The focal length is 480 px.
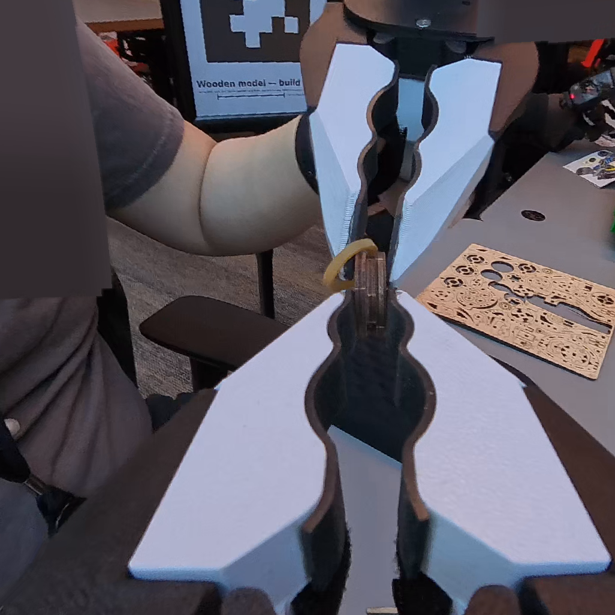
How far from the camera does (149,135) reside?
40.9 centimetres

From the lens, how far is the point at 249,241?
0.46 meters

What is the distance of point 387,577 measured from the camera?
255 mm

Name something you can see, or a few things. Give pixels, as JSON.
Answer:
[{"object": "grey table", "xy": [581, 413]}, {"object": "rubber band", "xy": [346, 258]}]

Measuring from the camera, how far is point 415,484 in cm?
7.2

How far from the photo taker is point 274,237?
44.8cm

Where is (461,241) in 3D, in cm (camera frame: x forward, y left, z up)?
(58.0, -19.6, 7.9)

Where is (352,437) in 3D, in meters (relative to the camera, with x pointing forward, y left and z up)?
(0.334, -0.036, -0.093)

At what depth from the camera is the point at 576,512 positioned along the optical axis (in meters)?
0.06

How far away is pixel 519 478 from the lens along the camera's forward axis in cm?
7.0

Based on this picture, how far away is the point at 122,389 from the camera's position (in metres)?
0.44
